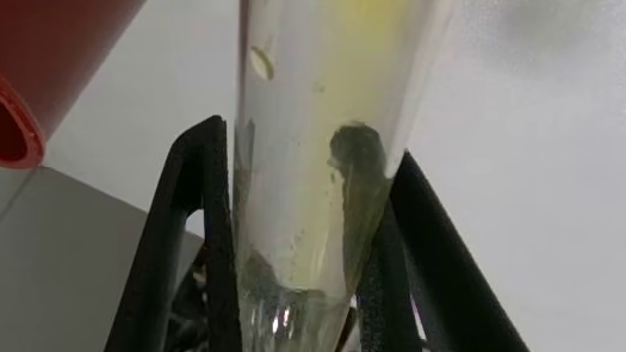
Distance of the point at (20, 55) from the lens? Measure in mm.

144 millimetres

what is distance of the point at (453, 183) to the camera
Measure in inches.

11.2 inches

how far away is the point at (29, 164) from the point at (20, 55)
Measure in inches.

1.5 inches

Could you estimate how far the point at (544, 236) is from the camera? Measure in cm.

28.6 centimetres

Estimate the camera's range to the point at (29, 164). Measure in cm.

17.4 centimetres

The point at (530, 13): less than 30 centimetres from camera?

yes

